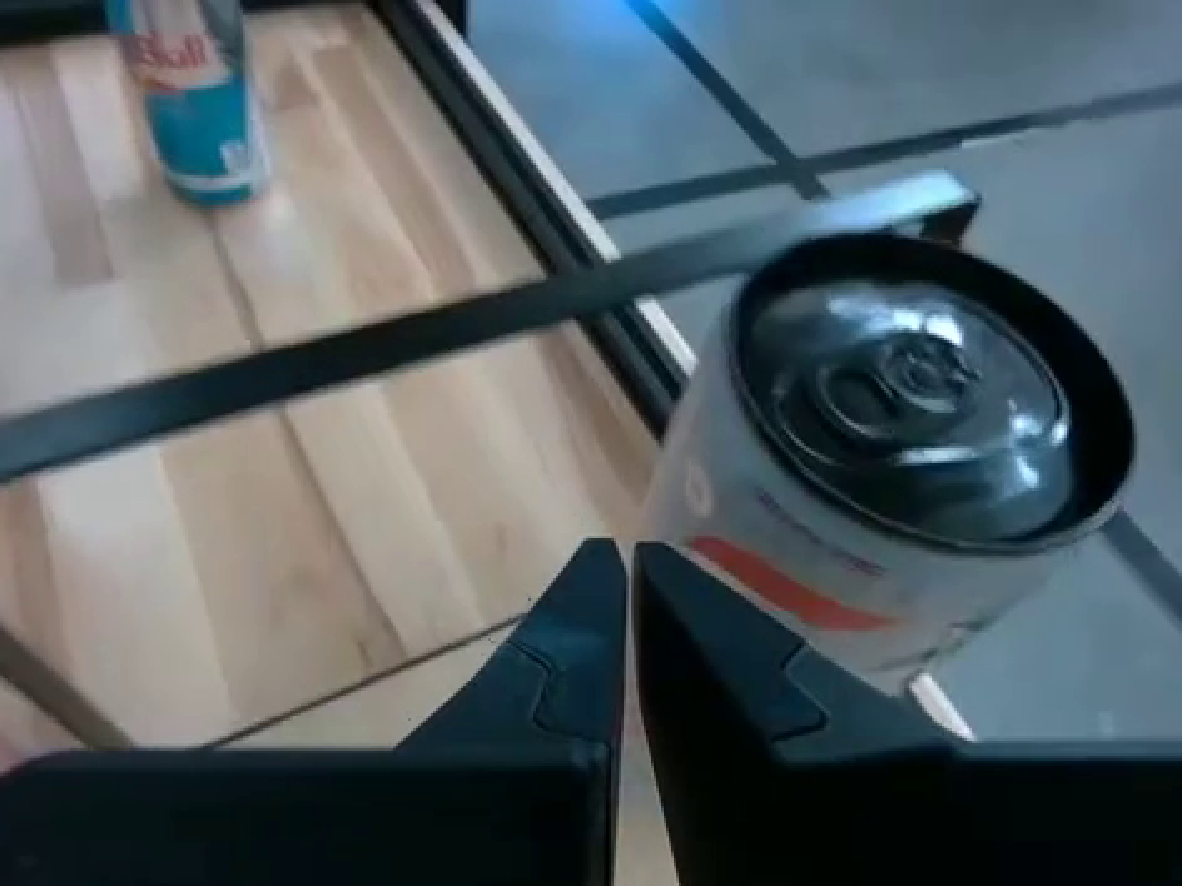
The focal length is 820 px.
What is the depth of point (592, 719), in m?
0.06
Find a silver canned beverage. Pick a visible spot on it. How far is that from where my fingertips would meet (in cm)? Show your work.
Where the fingertips would meet: at (648, 583), depth ≈ 10.9 cm
Silver canned beverage: at (184, 46), depth ≈ 33.2 cm
Forward = object depth − fingertip depth = 33.2 − 10.9 = 22.3 cm
Right of the fingertips ≈ -16.9 cm
Down from the fingertips ≈ -18.2 cm
Distance = √(forward² + right² + down²) = √(22.3² + (-16.9)² + (-18.2)²) = 33.4 cm
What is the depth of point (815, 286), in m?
0.15
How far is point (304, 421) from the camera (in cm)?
33.2
